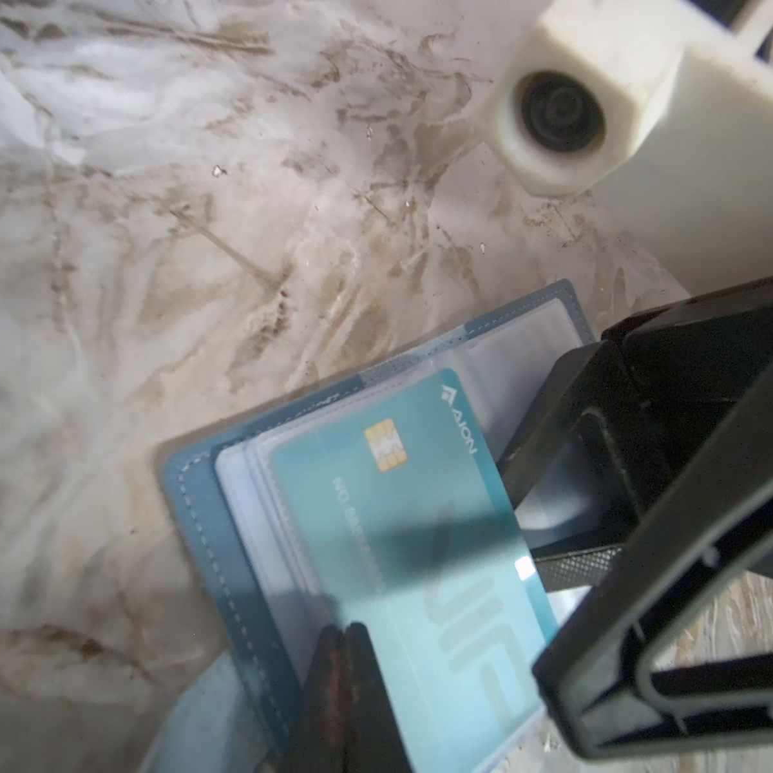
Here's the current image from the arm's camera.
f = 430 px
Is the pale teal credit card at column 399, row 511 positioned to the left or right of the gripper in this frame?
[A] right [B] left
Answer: A
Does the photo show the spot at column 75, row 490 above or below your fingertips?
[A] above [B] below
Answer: A
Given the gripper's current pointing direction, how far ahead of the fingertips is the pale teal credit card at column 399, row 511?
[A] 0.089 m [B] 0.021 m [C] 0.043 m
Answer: B
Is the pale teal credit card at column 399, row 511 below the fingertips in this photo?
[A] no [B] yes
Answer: A
